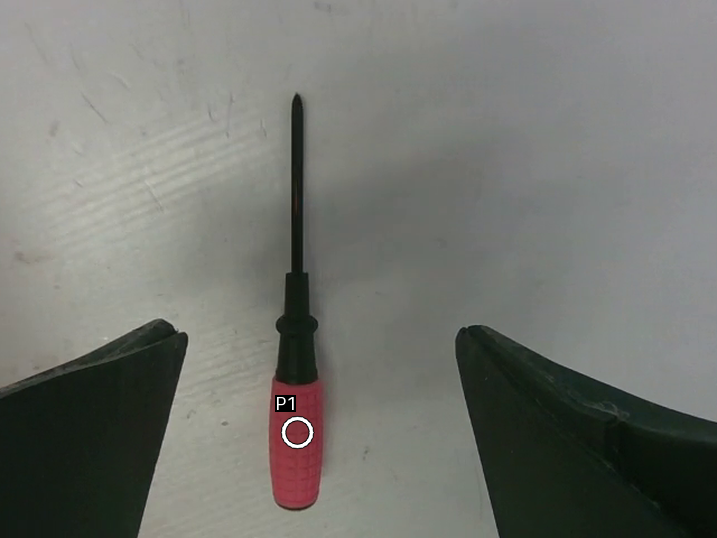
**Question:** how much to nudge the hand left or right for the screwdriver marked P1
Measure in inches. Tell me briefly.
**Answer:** About 0.3 inches left.

